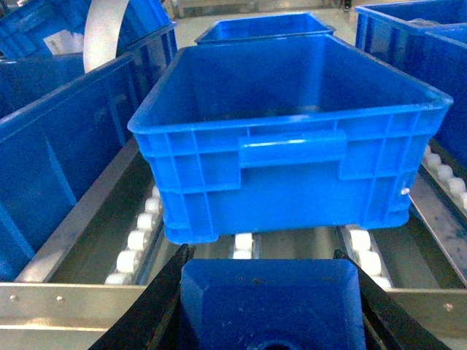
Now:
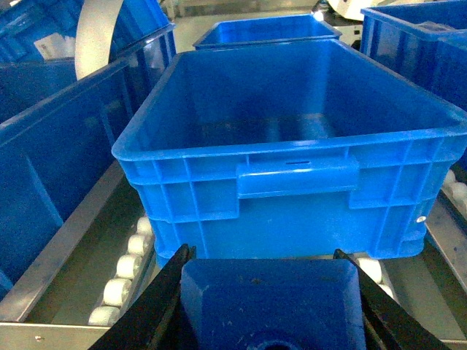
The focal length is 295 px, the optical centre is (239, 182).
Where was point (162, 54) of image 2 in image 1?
[164, 51]
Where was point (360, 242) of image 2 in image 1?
[350, 213]
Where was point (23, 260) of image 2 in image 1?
[43, 233]
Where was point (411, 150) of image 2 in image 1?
[393, 124]
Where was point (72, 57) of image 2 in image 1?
[80, 53]
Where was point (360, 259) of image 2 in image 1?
[351, 231]
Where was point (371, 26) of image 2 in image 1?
[365, 23]
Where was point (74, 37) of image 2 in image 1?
[82, 33]
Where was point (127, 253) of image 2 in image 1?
[136, 229]
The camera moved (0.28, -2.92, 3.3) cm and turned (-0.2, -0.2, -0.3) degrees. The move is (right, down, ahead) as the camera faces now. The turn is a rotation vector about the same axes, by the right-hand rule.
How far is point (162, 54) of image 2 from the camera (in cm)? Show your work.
In image 1: (164, 51)
Lens distortion: small
With the camera's turn undone = (164, 51) rotated by (0.2, 0.2, 0.3) degrees = (166, 49)
Shift in y = 49 - 54 = -5 px, too small to triangulate
Estimated depth: about 88.5 cm
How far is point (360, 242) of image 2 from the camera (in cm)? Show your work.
In image 1: (350, 213)
Lens distortion: small
With the camera's turn undone = (350, 213) rotated by (0.2, 0.2, 0.3) degrees = (351, 213)
Shift in y = 213 - 242 = -29 px
Pixels from centre = 213 - 182 = 31 px
Depth = (focal length * move down - pixels from centre * move ahead) / shift = (295 * (-2.92) - 31 * 3.3) / (-29) = (-861.4 - 102.3) / (-29) = -963.7 / (-29) = 33.2 cm
